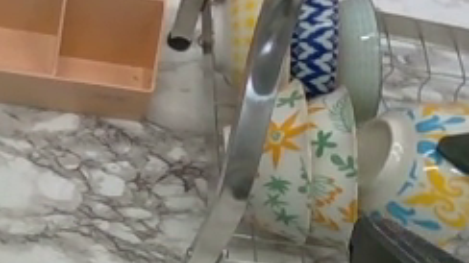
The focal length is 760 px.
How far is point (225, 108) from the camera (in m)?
0.682
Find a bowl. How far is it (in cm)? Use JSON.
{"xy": [412, 187], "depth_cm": 50.1}
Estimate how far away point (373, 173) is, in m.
0.513
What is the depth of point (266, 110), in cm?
43.7
